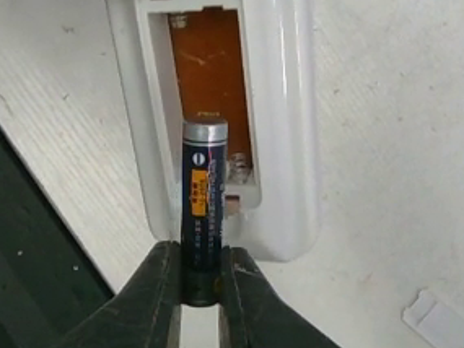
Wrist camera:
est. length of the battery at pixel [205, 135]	0.04 meters
